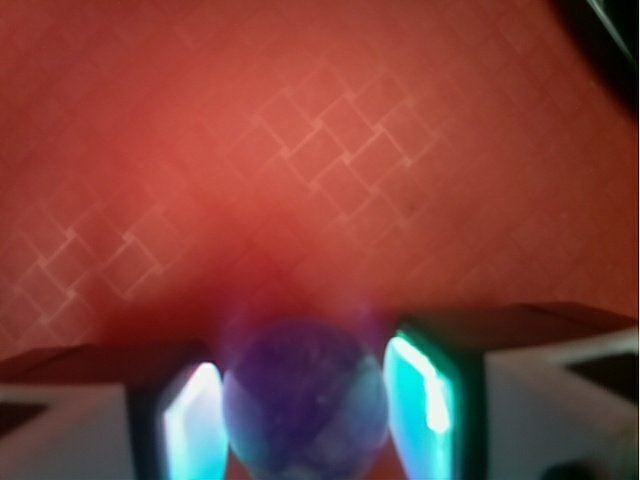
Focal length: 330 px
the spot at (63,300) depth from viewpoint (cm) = 6.1
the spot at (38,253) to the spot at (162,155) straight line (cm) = 3.1
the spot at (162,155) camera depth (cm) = 6.1
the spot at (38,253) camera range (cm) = 6.0
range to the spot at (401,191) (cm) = 6.6
